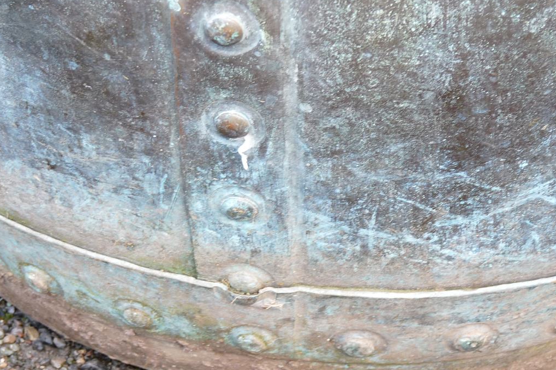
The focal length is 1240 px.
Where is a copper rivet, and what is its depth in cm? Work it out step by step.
Position in the image: (359, 343)
Edges: (334, 343), (383, 344)
Apparent size = sqrt((383 - 334)**2 + (344 - 343)**2) = 49 px
Actual size ~ 2.5 cm
Distance = focal length * actual size / apparent size = 1240 * 2.5 / 49 = 63.3 cm
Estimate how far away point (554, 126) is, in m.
0.550
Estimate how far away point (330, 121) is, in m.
0.546
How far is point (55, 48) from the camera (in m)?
0.556
